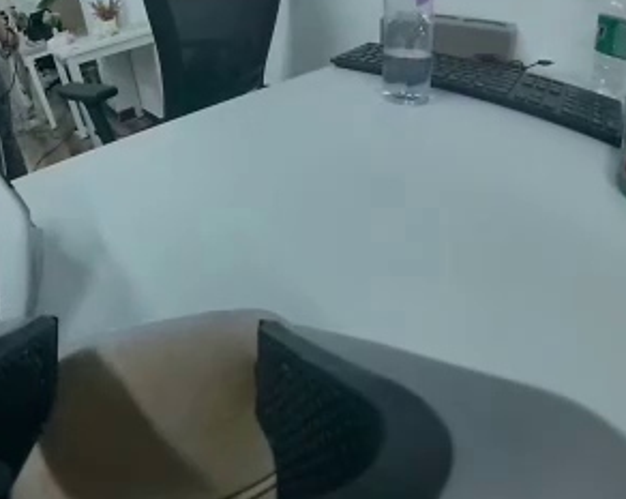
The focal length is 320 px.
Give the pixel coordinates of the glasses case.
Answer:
(146, 461)

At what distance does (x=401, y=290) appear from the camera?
0.21 meters

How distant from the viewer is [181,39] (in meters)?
0.53

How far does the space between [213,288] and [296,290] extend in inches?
2.01

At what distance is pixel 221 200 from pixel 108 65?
93.13 inches

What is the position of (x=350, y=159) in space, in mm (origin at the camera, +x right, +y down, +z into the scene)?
(39, -84, 320)

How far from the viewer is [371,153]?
0.33 metres

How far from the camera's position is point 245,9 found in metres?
0.65

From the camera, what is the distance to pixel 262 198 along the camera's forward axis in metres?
0.27

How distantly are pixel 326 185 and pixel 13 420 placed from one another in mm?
266

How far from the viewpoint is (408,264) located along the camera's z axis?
23.0 centimetres

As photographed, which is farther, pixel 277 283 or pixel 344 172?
pixel 344 172

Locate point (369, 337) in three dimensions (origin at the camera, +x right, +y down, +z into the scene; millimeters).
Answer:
(31, 47, 191)

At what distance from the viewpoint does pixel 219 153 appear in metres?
0.32

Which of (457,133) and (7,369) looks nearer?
(7,369)

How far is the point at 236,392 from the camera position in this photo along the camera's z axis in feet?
0.34

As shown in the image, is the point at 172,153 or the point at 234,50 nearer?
the point at 172,153

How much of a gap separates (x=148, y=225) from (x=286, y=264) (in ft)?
0.37
